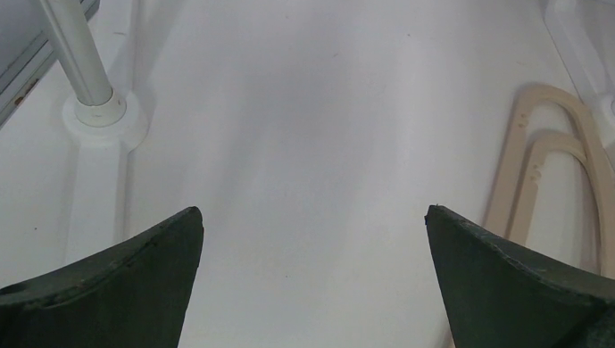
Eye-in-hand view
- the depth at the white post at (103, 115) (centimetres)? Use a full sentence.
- The range from the camera to the white post at (103, 115) is 30 centimetres.
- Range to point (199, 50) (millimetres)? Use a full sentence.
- From the viewpoint of this photo, point (199, 50) is 383 millimetres away.
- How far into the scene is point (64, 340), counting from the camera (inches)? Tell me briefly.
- Measured from the camera, point (64, 340) is 3 inches away.
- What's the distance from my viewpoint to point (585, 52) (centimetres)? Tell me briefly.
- In camera coordinates, point (585, 52) has a depth of 44 centimetres.
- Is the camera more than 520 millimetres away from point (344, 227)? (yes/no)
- no
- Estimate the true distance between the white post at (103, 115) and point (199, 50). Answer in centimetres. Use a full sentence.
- In the real scene, the white post at (103, 115) and point (199, 50) are separated by 12 centimetres, point to point.
